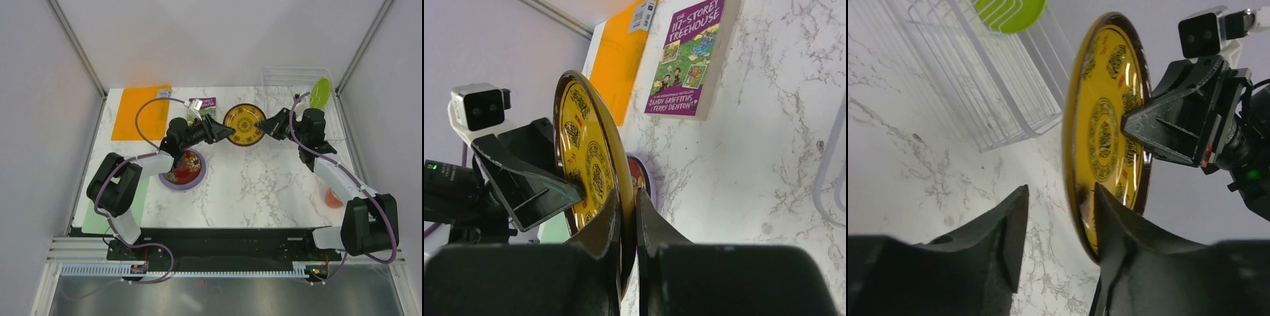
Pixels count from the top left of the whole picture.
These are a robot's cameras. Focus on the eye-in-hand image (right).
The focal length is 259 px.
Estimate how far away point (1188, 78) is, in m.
0.23
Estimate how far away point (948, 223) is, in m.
0.30
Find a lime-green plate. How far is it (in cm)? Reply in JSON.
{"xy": [1009, 12], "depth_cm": 50.3}
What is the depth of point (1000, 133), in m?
0.43
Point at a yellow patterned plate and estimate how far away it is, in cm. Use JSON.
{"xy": [1108, 132], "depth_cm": 17.6}
